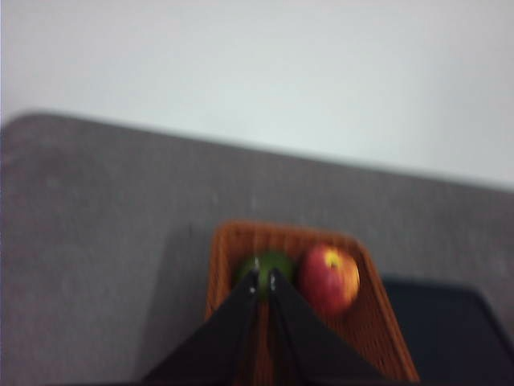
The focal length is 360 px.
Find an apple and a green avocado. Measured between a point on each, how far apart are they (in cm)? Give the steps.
Apple: at (329, 271), depth ~ 40.2 cm
Green avocado: at (268, 260), depth ~ 41.3 cm
Difference across the image ~ 6.8 cm
Depth difference = 41.3 - 40.2 = 1.1 cm
Straight-line distance = sqrt(difference across the image**2 + depth difference**2) = sqrt(6.8**2 + 1.1**2) = 6.9 cm
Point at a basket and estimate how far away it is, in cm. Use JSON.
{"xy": [370, 329], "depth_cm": 39.7}
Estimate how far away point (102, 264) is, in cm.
44.6
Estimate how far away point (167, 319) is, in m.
0.405
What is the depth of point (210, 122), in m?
0.726
